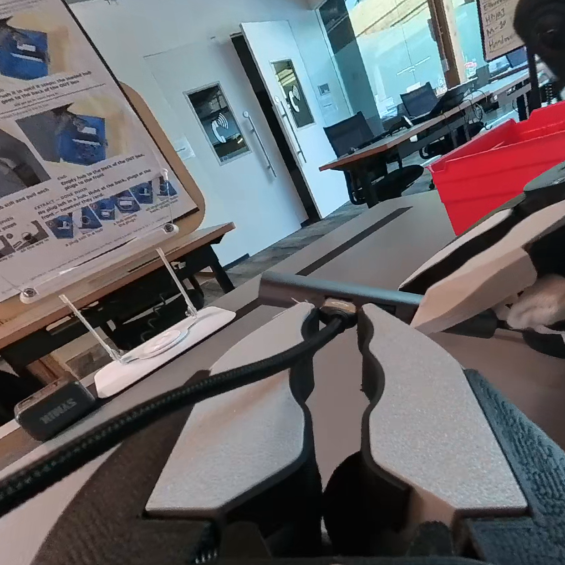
**Can you estimate how far the surface at (259, 80) is from the surface at (13, 129)?**
About 5.22 m apart.

**The surface at (399, 156) closer than 5.8 m to the lens? Yes or no?**
yes

**From this vantage point, how far off is the surface at (62, 55)?**
About 0.60 m from the camera.

**Which of the surface at (177, 395) and the surface at (243, 37) is the camera farther from?**
My answer is the surface at (243, 37).

**Can you tell how far the surface at (13, 129) is from the camera?**
It's about 0.57 m away.

